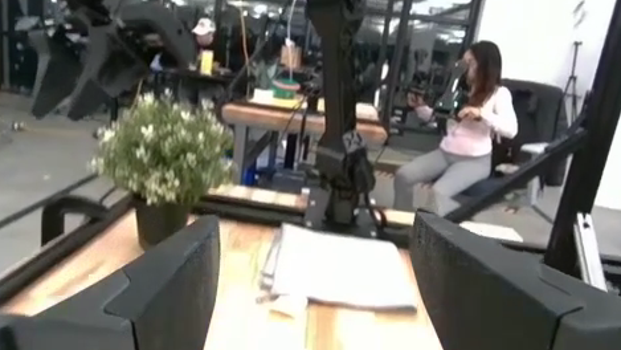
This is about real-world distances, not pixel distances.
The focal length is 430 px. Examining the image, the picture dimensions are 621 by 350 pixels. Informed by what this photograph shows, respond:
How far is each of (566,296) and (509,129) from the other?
2.62 m

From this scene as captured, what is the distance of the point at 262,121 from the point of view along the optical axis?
2.01 metres

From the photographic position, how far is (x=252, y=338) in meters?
0.46

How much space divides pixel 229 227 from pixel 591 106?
599 mm

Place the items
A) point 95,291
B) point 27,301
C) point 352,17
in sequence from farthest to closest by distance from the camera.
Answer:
point 352,17
point 27,301
point 95,291

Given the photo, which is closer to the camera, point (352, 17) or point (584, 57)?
point (352, 17)

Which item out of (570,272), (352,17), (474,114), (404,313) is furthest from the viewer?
(474,114)

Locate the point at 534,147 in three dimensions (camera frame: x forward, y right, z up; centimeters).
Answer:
(255.8, 127.3, 16.0)

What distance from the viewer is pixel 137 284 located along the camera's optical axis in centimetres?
6.7

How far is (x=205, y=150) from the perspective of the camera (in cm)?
54.1

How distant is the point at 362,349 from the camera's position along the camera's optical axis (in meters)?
0.47

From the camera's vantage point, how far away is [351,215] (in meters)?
0.74

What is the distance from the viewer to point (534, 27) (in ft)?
14.68

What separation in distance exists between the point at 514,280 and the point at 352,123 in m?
0.63

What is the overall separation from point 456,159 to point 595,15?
3.00m

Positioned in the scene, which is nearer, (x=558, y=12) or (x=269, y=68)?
(x=269, y=68)

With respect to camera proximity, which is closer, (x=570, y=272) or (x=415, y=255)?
(x=415, y=255)

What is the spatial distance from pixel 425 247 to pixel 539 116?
9.538ft

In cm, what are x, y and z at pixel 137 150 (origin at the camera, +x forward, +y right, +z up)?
(51.6, -21.7, 3.1)

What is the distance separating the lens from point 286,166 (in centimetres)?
302.8

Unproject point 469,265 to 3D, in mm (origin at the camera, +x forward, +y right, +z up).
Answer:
(81, 29, -16)

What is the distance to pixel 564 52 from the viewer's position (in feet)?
14.63

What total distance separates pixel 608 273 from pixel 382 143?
4.498ft
